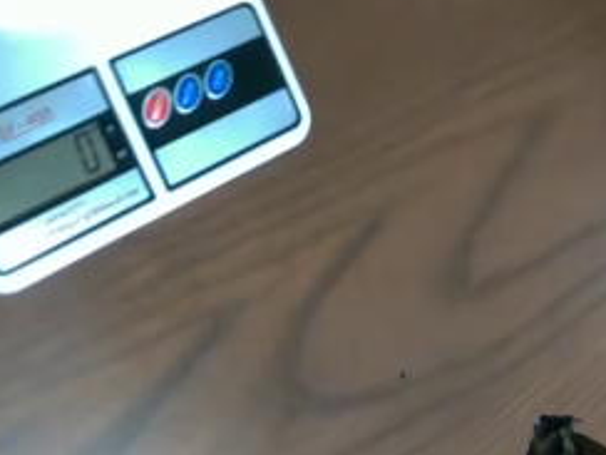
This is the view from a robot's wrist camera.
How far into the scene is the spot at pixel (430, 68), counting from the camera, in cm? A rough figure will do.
The camera sees the spot at pixel (430, 68) at a depth of 39 centimeters.

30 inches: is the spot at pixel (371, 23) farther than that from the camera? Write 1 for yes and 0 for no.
0

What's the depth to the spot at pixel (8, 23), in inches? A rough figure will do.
The spot at pixel (8, 23) appears at a camera distance of 11 inches.

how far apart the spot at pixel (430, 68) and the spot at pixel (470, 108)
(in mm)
Going straight from the spot at pixel (430, 68) to the spot at pixel (470, 108) covers 27 millimeters.

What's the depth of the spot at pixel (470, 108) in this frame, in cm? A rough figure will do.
From where the picture was taken, the spot at pixel (470, 108) is about 40 centimeters away.

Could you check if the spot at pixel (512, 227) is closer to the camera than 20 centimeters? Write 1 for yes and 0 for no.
0

